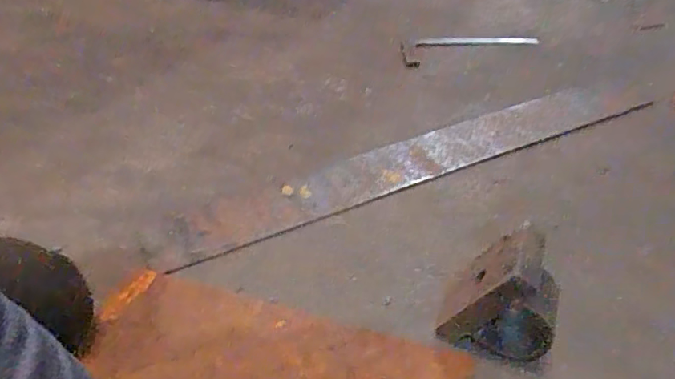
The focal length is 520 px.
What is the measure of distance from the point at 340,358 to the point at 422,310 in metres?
0.107

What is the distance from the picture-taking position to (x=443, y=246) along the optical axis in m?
0.648

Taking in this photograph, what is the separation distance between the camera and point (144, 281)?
0.607m

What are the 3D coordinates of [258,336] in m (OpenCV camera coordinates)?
(-0.084, 0.156, 0.549)

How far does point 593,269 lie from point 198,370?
0.472 meters

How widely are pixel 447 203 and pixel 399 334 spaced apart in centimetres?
23.3

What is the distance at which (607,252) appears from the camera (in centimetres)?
65.1

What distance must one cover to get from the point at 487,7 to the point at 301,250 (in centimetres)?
111.9

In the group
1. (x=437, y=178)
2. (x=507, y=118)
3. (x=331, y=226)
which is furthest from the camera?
(x=507, y=118)

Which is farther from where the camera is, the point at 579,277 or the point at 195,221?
the point at 195,221

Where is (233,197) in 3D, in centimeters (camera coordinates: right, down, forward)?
(-14.8, 1.1, 73.5)

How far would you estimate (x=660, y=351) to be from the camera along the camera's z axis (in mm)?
540

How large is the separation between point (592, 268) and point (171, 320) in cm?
49.9

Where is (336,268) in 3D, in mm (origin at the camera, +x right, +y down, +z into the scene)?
(-2, 96, 630)

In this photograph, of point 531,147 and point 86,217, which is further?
point 531,147

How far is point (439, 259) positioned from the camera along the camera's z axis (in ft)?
2.072

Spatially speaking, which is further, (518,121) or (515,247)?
(518,121)

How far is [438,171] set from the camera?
77.0 cm

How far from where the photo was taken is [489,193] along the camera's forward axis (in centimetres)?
73.6

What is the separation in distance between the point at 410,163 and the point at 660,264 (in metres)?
0.342

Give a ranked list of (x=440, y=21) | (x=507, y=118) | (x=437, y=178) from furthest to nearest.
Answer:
1. (x=440, y=21)
2. (x=507, y=118)
3. (x=437, y=178)

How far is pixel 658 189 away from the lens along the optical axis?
2.381 feet

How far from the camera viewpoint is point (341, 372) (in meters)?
0.517
